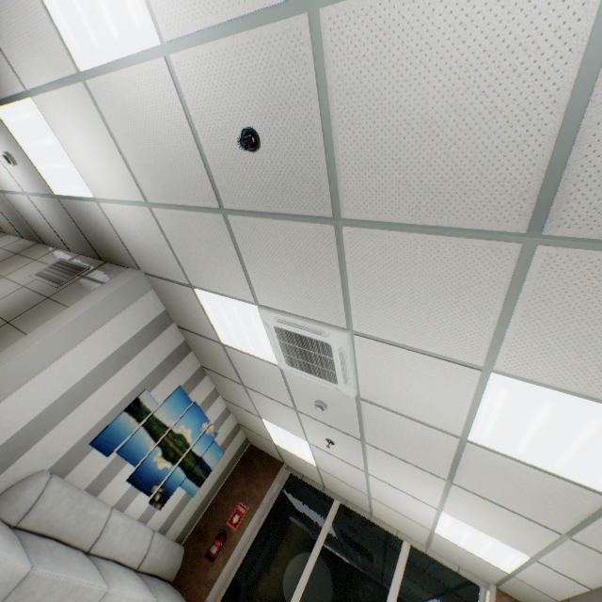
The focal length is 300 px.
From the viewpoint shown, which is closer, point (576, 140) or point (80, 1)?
point (576, 140)

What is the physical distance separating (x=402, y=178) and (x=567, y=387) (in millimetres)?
1589

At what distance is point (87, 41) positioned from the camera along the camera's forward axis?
2.01 metres

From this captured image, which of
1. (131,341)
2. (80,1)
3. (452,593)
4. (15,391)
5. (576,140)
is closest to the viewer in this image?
(576,140)

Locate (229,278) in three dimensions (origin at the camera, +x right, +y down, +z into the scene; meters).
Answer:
(-0.70, -0.22, 2.97)

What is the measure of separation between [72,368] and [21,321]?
89 cm

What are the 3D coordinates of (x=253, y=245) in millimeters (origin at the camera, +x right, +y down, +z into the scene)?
(-388, -457, 2459)

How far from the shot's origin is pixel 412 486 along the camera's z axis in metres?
3.89

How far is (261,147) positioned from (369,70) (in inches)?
29.8

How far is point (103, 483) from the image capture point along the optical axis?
13.8ft

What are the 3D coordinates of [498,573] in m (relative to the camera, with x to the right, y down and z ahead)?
(2.79, 3.86, 4.26)

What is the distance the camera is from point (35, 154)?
3.44 metres

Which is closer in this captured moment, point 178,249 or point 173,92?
point 173,92

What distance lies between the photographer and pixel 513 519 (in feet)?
10.2

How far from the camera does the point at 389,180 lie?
156 centimetres

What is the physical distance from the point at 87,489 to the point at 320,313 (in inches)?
162

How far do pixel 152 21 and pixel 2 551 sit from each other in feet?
14.2

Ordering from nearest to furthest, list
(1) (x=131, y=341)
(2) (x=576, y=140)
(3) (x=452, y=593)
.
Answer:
1. (2) (x=576, y=140)
2. (1) (x=131, y=341)
3. (3) (x=452, y=593)

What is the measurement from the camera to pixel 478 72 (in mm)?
1139

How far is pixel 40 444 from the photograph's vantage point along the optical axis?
3.43 m

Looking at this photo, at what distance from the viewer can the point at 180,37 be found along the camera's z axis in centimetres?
166

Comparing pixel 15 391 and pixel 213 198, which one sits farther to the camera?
pixel 15 391

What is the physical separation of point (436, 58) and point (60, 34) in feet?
8.45
